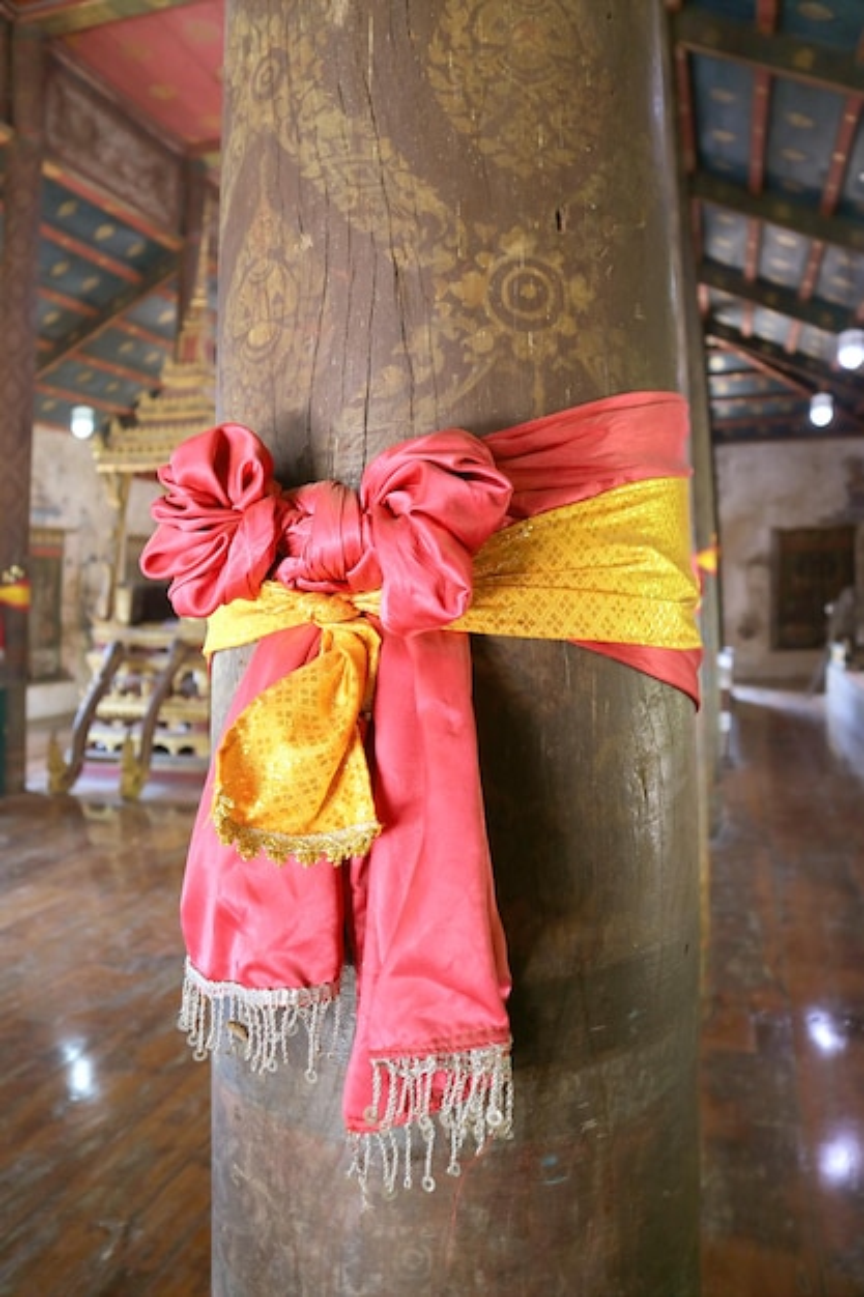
Input: Need to know how long the red fabric knot at (328, 525) is before moving on. Report lengths in cm.
Output: 30.4 centimetres
Input: What would the yellow fabric loop at (512, 595) measure tip to tip? Report lengths in cm.
Output: 51.2 centimetres
Input: Work out how far the fabric bow is from the camera's viewpoint. Report lengths in cm.
Output: 119.2 centimetres
Input: what depth is the red fabric knot at (328, 525) at
Report lengths in cm.
Output: 118.4 centimetres
Input: So how far away from us is the yellow fabric loop at (512, 595) in this picture? Report lengths in cm.
Output: 124.9 centimetres
